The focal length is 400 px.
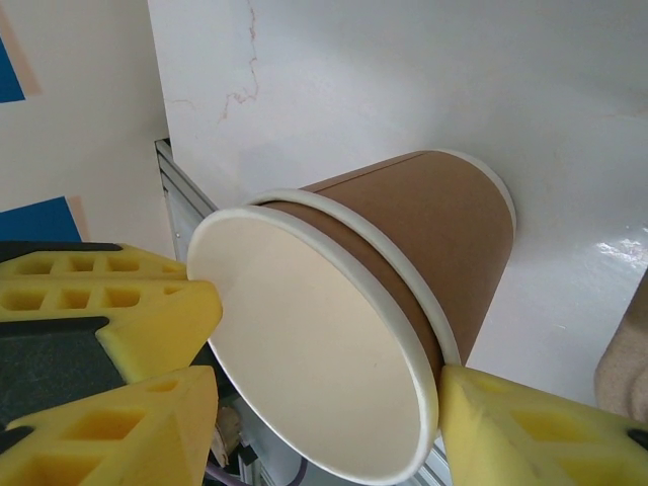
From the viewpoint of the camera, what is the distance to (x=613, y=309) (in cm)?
14.4

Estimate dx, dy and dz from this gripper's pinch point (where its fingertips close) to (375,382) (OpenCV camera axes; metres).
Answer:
(0.016, 0.013, 0.039)

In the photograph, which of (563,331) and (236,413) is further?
(236,413)

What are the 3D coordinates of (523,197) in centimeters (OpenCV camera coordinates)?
(8.0, -1.8, 15.7)

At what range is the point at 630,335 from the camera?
0.094m

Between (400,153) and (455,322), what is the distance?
4.81 inches

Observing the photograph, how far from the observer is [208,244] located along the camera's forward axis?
11.8cm

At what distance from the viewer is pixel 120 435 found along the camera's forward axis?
0.073m

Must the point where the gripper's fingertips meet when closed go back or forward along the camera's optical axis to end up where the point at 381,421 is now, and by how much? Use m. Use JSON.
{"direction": "forward", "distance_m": 0.027}

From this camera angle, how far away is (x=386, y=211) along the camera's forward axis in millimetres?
102

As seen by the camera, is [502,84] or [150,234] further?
[150,234]

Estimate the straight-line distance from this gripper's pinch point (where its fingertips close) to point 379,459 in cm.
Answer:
3.5

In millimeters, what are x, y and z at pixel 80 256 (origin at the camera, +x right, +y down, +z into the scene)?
(-80, 5, 131)

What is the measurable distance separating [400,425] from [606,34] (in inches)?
5.16

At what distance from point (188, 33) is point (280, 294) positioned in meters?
0.299

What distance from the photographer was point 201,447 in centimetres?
8.5

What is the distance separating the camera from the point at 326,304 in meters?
0.147

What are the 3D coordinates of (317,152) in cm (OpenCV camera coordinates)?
(-0.3, -5.8, 25.3)

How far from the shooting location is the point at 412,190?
117mm

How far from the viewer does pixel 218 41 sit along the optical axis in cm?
30.5

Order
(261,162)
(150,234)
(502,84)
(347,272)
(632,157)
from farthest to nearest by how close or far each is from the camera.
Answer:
(150,234) → (261,162) → (502,84) → (632,157) → (347,272)

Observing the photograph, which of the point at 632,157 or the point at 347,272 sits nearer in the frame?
the point at 347,272

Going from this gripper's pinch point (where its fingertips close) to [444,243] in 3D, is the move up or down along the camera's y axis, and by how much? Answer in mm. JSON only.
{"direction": "up", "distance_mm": 34}

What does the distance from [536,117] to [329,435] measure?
0.431 ft

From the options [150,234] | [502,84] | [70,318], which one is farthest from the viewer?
[150,234]

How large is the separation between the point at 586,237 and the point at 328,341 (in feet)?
0.331

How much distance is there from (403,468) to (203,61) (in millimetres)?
342
